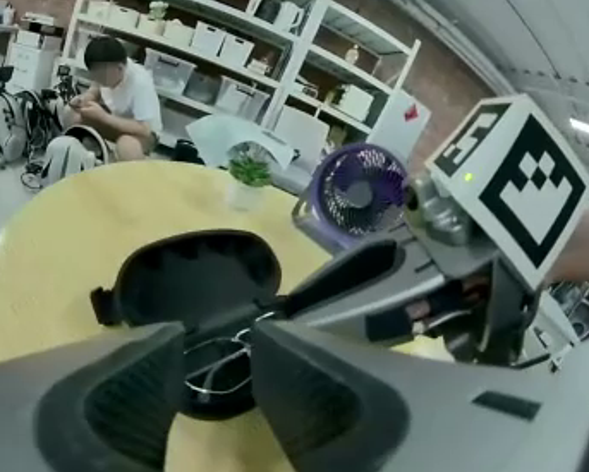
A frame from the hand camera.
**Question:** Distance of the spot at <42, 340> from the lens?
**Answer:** Around 0.11 metres.

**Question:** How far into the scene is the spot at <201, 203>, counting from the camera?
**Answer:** About 0.35 metres from the camera.

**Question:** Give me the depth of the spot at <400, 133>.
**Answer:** 2.49 metres.

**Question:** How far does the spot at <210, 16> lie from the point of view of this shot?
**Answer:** Around 1.79 metres.

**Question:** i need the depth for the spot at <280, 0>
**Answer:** 1.84 metres.

